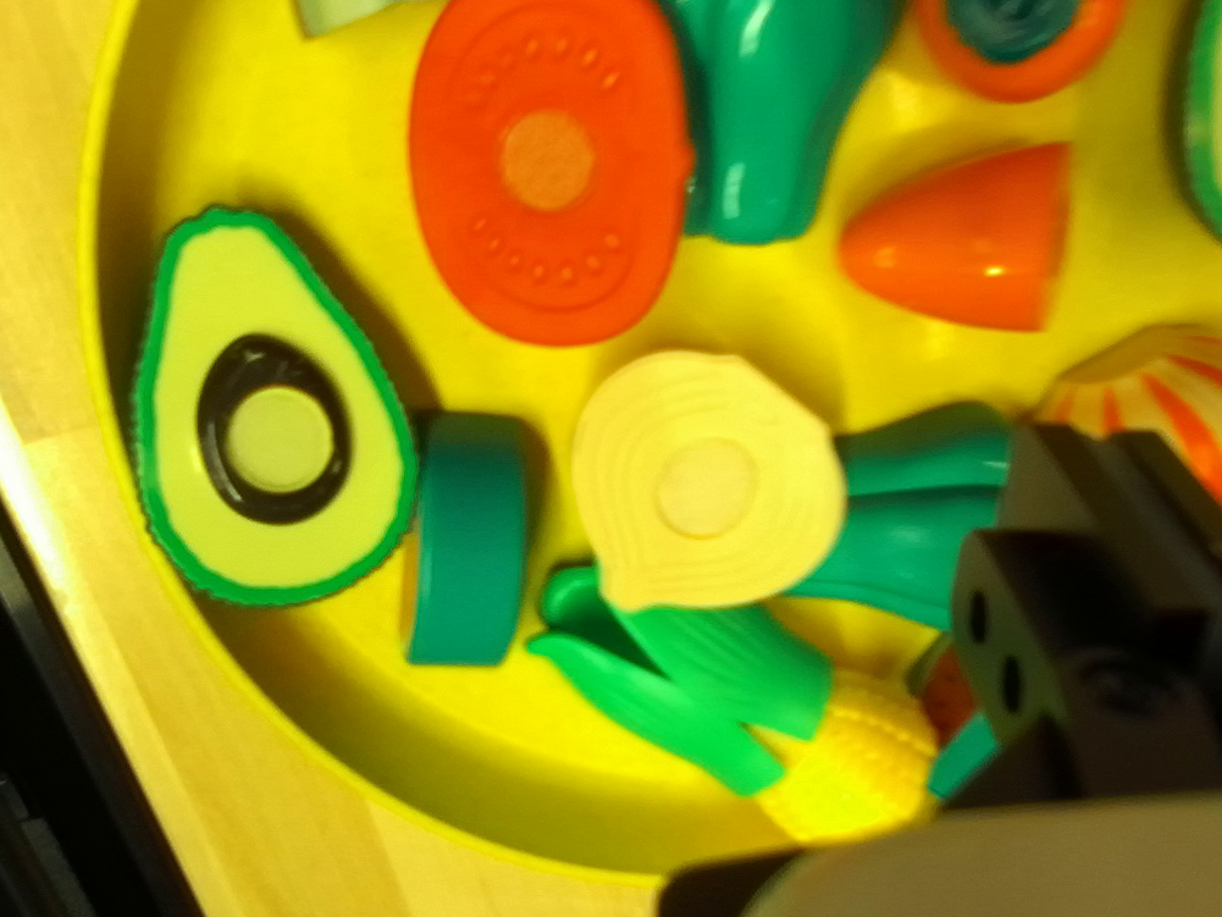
Operator: In this photo, would you say the onion slice is down or up from the corn?
Robot: up
Operator: What depth direction, closer to the camera or farther from it, takes the plate at (543, 840) to the corn?
Robot: closer
Operator: Do you think the onion slice is narrow enough for the gripper fingers if they open to 10cm? Reply YES or NO.
Robot: YES
Operator: Horizontally in the photo, is the path from the corn to the plate at (543, 840) to the right or to the left?
Robot: left
Operator: The corn stays put; to reach it, must the onion slice move farther from the camera or closer to it?
Robot: closer
